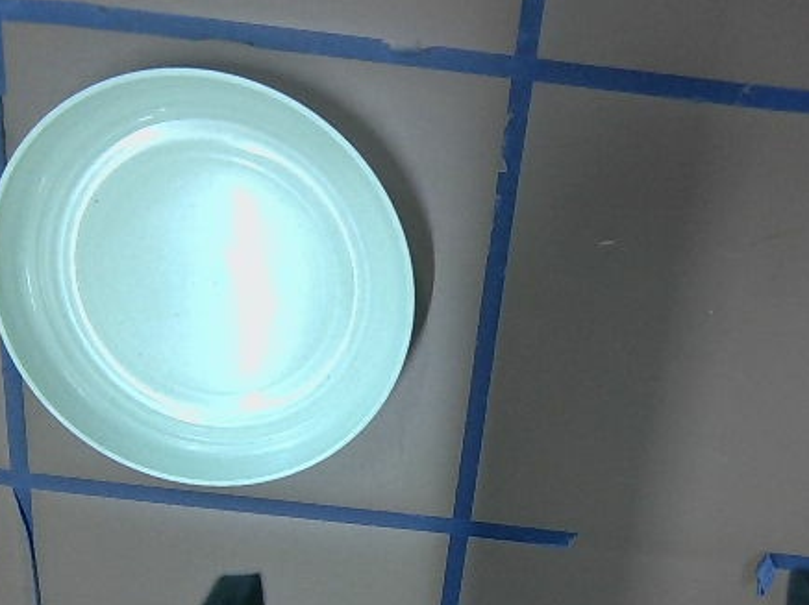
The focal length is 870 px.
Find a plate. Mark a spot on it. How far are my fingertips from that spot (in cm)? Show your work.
Where the fingertips would meet: pixel (522, 592), depth ≈ 15.9 cm
Plate: pixel (200, 274), depth ≈ 41.2 cm
Ahead = object depth - fingertip depth = 41.2 - 15.9 = 25.3 cm
Right of the fingertips ≈ -13.5 cm
Down from the fingertips ≈ -9.0 cm
Total distance = √(ahead² + right² + down²) = √(25.3² + (-13.5)² + (-9.0)²) = 30.1 cm
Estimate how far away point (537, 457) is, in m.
0.452
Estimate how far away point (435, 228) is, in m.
0.409
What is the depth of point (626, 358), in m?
0.431
